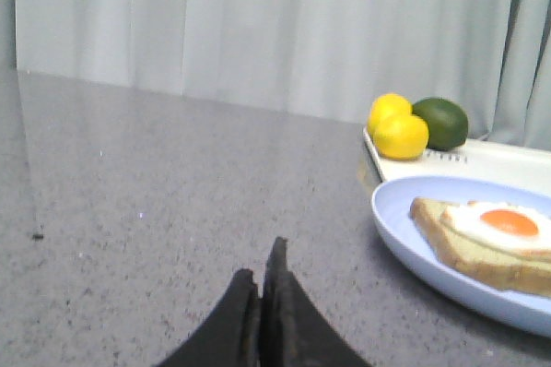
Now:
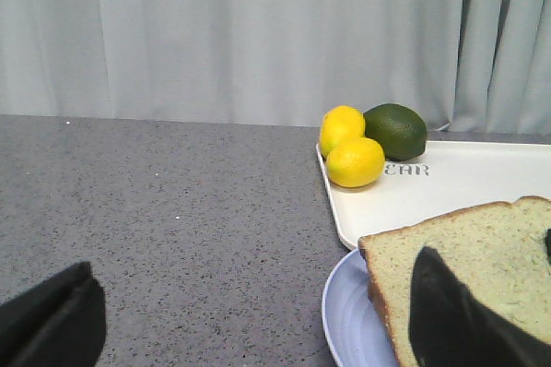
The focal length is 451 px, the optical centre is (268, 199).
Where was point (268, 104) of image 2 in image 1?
[321, 97]
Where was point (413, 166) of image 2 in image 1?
[453, 155]
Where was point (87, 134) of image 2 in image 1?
[158, 101]
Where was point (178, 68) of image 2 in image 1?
[245, 55]
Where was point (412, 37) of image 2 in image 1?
[460, 48]
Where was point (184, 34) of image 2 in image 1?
[255, 25]
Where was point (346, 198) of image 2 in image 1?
[391, 164]
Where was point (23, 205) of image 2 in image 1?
[105, 132]
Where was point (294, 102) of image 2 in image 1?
[344, 98]
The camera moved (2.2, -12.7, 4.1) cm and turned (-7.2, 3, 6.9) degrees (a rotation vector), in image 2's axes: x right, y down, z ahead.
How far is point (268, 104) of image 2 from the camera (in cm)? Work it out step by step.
In image 1: (321, 97)
Lens distortion: small
With the camera's turn undone = (321, 97) rotated by (7.2, -3, -6.9) degrees = (282, 32)
Parallax in y = 32 - 104 = -72 px
Pixels from centre = 32 - 199 = -167 px
Depth = (focal length · move down - pixels from centre · move ahead) / parallax = (451 · (-12.7) - (-167) · 4.1) / (-72) = (-5727.7 - (-684.7)) / (-72) = -5043 / (-72) = 70.0 cm
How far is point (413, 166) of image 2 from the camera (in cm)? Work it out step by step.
In image 1: (453, 155)
Lens distortion: small
With the camera's turn undone = (453, 155) rotated by (7.2, -3, -6.9) degrees = (420, 78)
Parallax in y = 78 - 166 = -88 px
Pixels from centre = 78 - 199 = -121 px
Depth = (focal length · move down - pixels from centre · move ahead) / parallax = (451 · (-12.7) - (-121) · 4.1) / (-88) = (-5727.7 - (-496.1)) / (-88) = -5231.6 / (-88) = 59.5 cm
